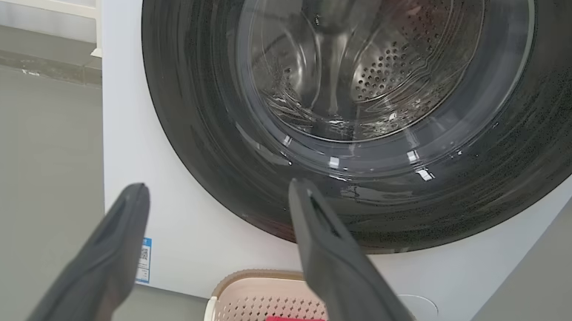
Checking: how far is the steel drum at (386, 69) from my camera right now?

39.7 cm.

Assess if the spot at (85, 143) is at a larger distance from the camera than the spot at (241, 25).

Yes.

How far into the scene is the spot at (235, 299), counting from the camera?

50.0 cm.

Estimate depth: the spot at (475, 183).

40.4 cm.

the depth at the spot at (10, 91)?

83.1 cm.

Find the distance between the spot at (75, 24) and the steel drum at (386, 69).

100.9 cm.

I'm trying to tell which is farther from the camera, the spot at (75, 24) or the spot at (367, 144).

The spot at (75, 24).

